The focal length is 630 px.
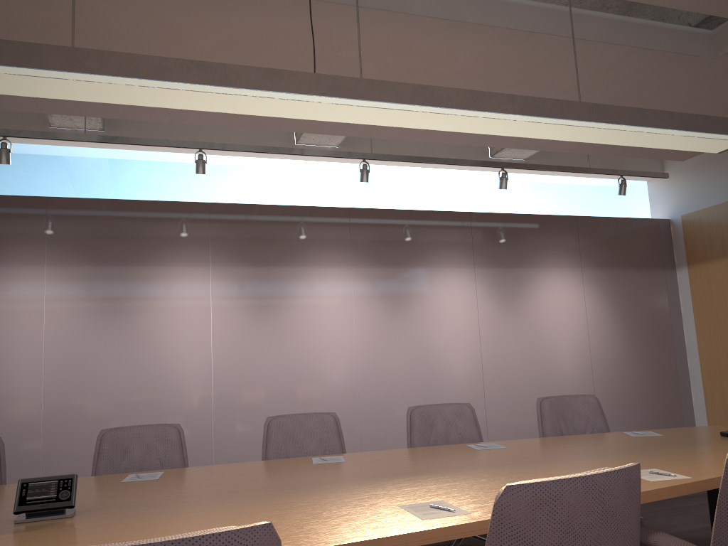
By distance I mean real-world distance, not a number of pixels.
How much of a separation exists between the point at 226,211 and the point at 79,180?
155cm

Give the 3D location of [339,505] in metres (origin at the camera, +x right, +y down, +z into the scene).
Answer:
(-0.09, 0.82, 2.22)

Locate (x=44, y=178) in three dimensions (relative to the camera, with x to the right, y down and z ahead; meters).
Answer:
(-3.30, -0.97, 6.51)

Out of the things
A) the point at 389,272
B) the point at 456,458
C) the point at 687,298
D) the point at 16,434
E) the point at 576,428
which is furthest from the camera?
the point at 687,298

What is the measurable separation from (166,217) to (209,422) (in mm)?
2141

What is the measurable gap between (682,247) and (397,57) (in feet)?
20.6

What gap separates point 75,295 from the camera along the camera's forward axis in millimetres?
6128

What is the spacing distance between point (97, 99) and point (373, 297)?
4.75 m

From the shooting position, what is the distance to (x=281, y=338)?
264 inches

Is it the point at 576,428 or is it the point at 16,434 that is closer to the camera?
the point at 576,428

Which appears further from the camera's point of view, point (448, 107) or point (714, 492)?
point (714, 492)

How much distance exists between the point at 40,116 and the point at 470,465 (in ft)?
18.3

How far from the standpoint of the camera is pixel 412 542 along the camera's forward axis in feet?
5.96

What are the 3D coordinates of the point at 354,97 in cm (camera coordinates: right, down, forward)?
(-4, -80, 286)

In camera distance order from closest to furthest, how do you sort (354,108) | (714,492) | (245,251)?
(354,108) → (714,492) → (245,251)

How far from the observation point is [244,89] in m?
2.69

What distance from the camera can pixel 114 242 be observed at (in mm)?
6320

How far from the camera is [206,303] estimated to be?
21.4ft

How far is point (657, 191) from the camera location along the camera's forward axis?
8.94 metres

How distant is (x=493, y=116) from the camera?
10.1 feet

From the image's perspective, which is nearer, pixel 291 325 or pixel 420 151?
pixel 291 325

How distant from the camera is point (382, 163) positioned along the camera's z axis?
25.3 feet

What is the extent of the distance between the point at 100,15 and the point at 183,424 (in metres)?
4.15
